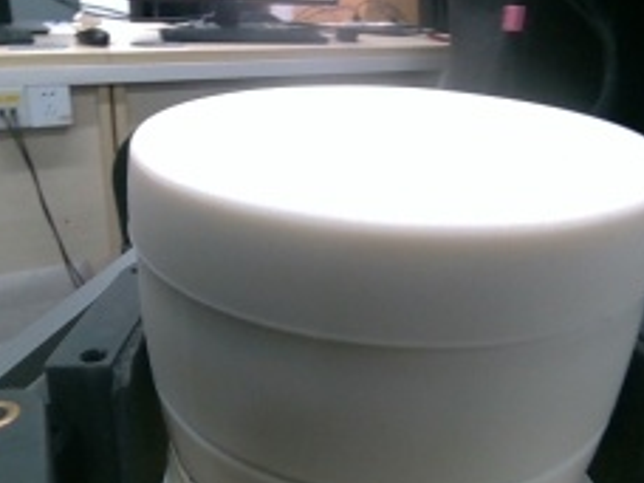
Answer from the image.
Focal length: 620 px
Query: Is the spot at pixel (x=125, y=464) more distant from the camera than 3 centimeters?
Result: yes
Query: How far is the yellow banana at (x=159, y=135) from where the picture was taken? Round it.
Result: I can't spot any yellow banana.
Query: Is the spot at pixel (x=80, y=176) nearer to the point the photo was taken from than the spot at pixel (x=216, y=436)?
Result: no
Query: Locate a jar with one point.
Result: (x=402, y=297)
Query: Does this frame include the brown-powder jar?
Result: no
